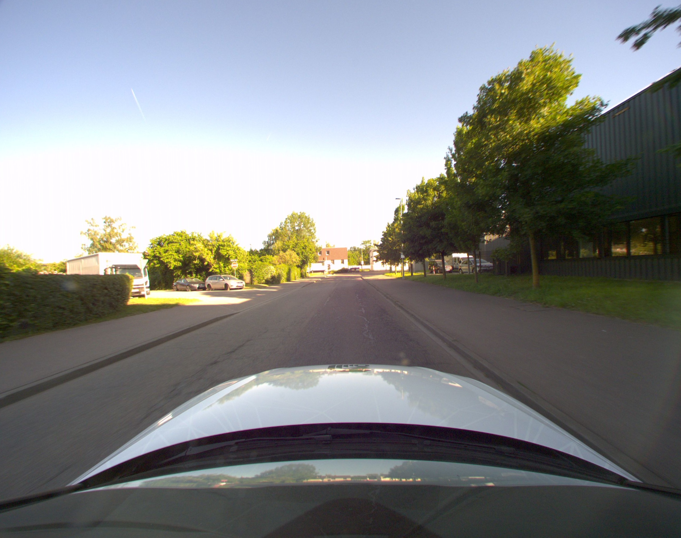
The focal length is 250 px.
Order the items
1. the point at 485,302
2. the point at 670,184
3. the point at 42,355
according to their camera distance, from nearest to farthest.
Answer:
the point at 42,355 < the point at 485,302 < the point at 670,184

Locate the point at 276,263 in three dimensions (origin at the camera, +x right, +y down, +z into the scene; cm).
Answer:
(-873, -46, 3227)

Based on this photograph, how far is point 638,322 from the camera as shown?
5.33 metres

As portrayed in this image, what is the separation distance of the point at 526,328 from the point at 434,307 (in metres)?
3.45

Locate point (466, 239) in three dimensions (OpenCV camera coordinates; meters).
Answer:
(7.44, -1.71, 15.64)

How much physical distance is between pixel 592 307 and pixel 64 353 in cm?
1231

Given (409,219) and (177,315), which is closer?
(177,315)

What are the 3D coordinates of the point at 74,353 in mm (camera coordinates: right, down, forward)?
(-5622, 1761, 5289)

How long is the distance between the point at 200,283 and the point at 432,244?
22.8m

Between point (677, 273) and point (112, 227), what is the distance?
209ft

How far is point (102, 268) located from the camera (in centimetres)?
1862

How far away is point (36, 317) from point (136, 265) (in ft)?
45.6

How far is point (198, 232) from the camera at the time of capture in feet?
106

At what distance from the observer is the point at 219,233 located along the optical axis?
2819 centimetres

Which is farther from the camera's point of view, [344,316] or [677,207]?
[677,207]

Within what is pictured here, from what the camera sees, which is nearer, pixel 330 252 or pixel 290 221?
pixel 290 221

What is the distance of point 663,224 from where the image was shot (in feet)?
38.9

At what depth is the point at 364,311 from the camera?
9094 mm

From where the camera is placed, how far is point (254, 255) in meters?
57.5

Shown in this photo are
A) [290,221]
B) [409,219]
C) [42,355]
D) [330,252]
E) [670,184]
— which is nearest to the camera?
[42,355]

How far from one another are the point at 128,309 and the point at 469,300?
50.9 feet

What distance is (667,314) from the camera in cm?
525

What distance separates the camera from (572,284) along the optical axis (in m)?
9.94
